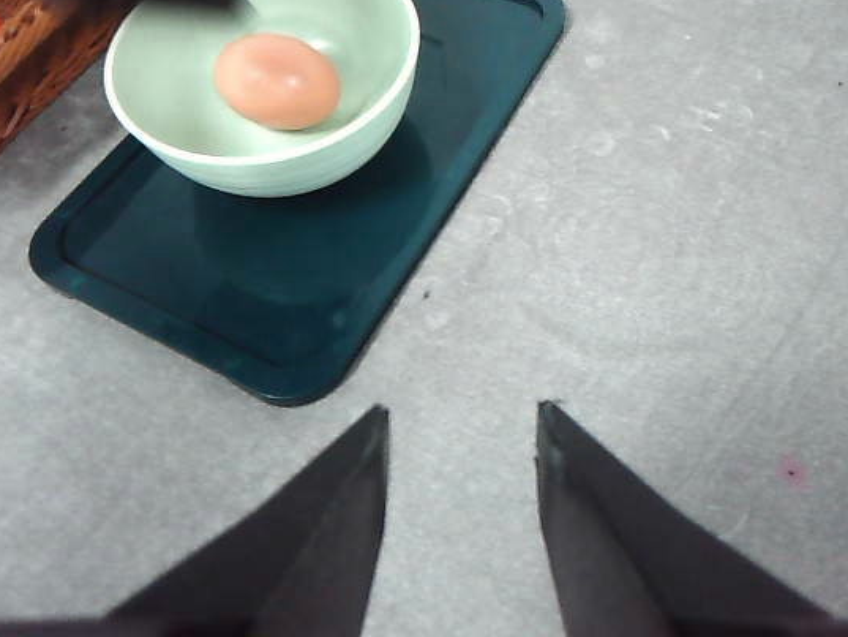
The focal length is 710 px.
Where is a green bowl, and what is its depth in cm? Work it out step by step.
Pixel: (292, 165)
Edge pixels: (105, 71), (414, 71)
Apparent size = 414 - 105 = 309 px
Real size: about 12.8 cm
Distance = focal length * real size / apparent size = 710 * 12.8 / 309 = 29.4 cm
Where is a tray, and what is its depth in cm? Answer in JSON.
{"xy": [303, 305], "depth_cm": 30.6}
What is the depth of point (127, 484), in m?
0.27
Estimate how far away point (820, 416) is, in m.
0.28
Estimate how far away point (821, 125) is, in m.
0.35
